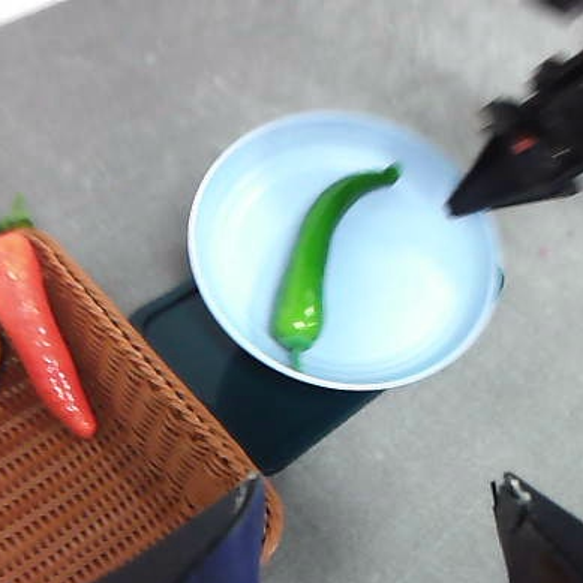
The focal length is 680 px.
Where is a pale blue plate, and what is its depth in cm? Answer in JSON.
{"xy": [412, 273], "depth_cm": 53.7}
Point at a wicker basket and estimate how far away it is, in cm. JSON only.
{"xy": [14, 510], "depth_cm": 41.2}
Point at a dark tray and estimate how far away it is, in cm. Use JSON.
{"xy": [276, 415], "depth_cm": 47.2}
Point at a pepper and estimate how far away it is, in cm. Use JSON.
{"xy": [0, 255], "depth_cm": 42.7}
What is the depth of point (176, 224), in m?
0.558
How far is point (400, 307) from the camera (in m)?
0.522
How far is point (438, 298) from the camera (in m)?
0.524
